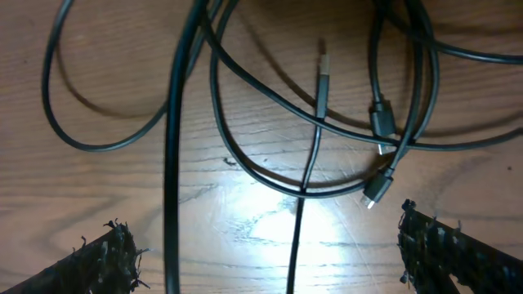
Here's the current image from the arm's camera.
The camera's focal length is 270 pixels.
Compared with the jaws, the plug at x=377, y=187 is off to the right.
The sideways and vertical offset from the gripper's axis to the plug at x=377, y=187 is 7.9cm to the right and 2.9cm down.
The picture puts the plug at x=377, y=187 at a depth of 17.9cm.
